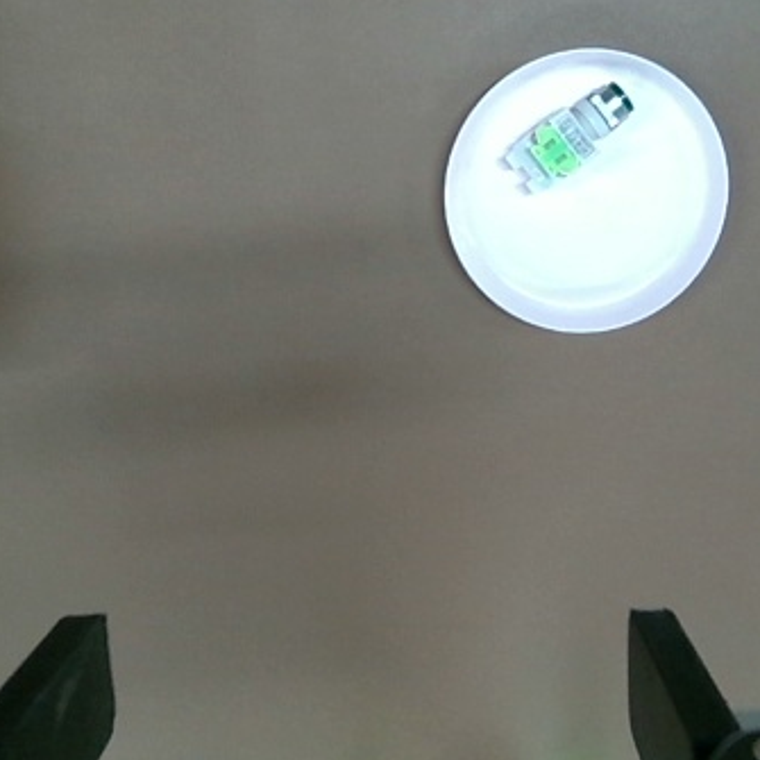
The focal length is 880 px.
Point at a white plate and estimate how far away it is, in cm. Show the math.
Position in the image: (590, 255)
Opposite edges: (484, 292), (687, 89)
Span in pixels = √((687 − 484)² + (292 − 89)²) = 287 px
Real span ≈ 18.3 cm
Depth = focal length × real span / span in pixels = 880 × 18.3 / 287 = 56.1 cm
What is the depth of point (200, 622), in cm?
66.6
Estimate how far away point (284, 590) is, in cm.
65.9
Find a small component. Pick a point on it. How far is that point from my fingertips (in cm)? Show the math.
Where the fingertips would meet: at (369, 629), depth ≈ 16.4 cm
Small component: at (550, 153), depth ≈ 55.1 cm
Forward = object depth − fingertip depth = 55.1 − 16.4 = 38.7 cm
Right of the fingertips ≈ 8.8 cm
Down from the fingertips ≈ -15.8 cm
Distance = √(forward² + right² + down²) = √(38.7² + 8.8² + (-15.8)²) = 42.7 cm
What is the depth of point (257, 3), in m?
0.560
